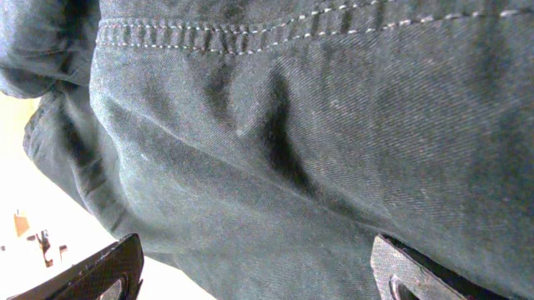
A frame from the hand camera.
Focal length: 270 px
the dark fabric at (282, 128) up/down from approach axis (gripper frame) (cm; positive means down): -4
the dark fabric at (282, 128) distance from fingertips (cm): 4
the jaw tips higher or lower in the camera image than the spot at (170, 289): higher
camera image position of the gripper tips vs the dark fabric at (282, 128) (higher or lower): lower
